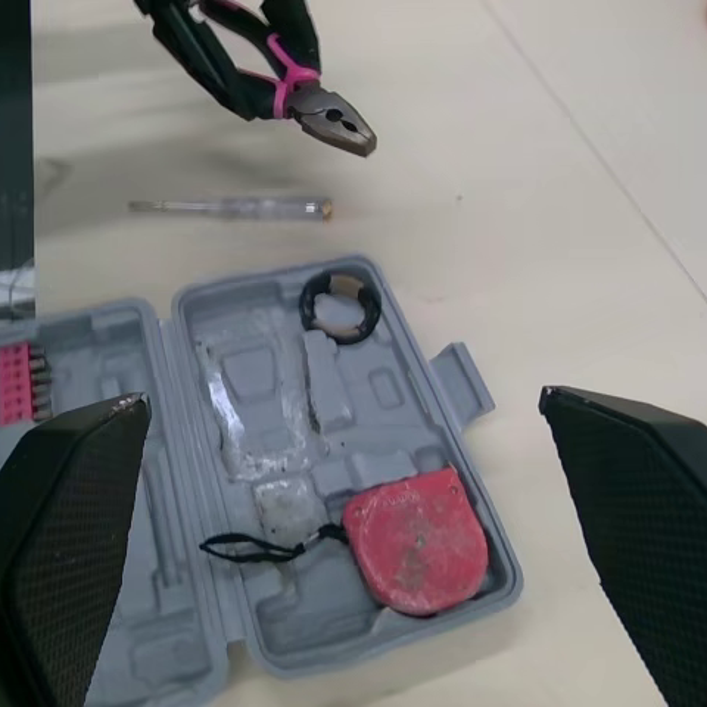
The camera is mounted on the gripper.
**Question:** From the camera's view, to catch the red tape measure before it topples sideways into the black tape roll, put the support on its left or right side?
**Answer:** Left

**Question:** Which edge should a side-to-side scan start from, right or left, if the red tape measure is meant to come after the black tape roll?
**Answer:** Left

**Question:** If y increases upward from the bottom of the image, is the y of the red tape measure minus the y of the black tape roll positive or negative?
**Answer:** Negative

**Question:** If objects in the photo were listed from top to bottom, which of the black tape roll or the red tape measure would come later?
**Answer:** The red tape measure

